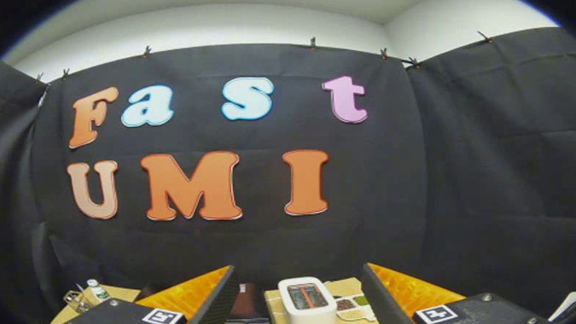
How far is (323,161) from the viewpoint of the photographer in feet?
2.683

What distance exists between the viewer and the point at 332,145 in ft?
2.708

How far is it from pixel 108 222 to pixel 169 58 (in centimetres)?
81.7

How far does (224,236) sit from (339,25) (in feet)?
4.895

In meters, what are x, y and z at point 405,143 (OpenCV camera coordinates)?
(0.543, -0.097, 0.830)

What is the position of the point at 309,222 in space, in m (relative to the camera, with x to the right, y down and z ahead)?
(0.084, 0.232, 0.803)

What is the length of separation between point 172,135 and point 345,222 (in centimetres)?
77.9

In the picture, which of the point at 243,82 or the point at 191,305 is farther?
the point at 243,82

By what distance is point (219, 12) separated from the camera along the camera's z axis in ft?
3.256

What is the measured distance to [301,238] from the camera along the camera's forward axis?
79.7 cm

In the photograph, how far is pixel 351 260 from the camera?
32.22 inches

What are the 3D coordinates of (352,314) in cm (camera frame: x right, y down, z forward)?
(20.6, 44.8, 46.1)

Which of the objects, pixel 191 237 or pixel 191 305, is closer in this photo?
pixel 191 305

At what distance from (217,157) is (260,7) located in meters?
1.095

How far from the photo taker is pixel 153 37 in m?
0.859

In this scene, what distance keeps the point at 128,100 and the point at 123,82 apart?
0.408ft

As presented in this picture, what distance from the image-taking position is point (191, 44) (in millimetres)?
928

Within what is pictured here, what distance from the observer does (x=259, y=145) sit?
0.791m

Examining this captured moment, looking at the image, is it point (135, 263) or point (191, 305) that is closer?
point (191, 305)

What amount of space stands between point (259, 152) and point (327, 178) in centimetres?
27.5

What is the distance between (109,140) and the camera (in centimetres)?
64.9
